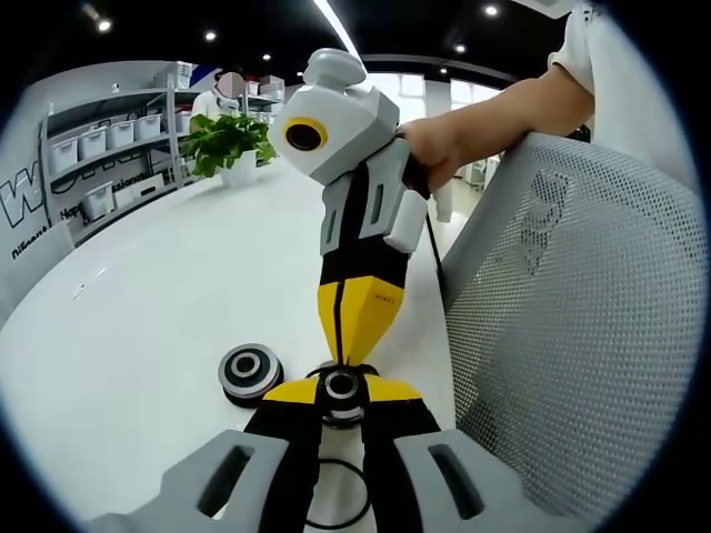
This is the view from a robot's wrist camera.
Operator: Which one is closer to the lens, the spot at pixel <513, 429> or the white pot at <239, 171>, in this image?
1: the white pot at <239, 171>
2: the spot at pixel <513, 429>
Robot: 2
Operator: Between the spot at pixel <471, 221> and the spot at pixel <293, 363>, which is at greater depth?
1: the spot at pixel <293, 363>
2: the spot at pixel <471, 221>
Robot: 2
Operator: I need the actual distance from the spot at pixel <374, 110> to the white pot at <239, 171>, not the on-screen one.
1: 34.9 cm
2: 75.9 cm
3: 16.0 cm
4: 165.4 cm
Robot: 2
Operator: the depth at the spot at pixel <164, 313>?
1: 8.9 cm
2: 89.7 cm
3: 19.3 cm
4: 41.6 cm
Robot: 3
Operator: The spot at pixel <223, 254> vs the spot at pixel <252, 391>: is the first one nearer the camera?
1: No
2: Yes
Robot: 1
Operator: Let me know the depth of the spot at pixel <374, 110>.
1: 11.2 cm
2: 1.8 cm
3: 6.1 cm
4: 3.3 cm
Robot: 1
